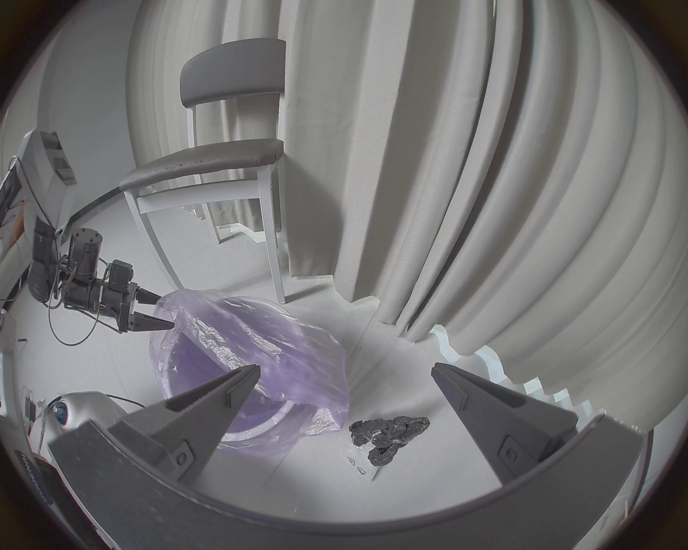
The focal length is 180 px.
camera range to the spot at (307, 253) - 0.59m
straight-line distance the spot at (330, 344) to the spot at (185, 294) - 0.24m
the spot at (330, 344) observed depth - 0.26m
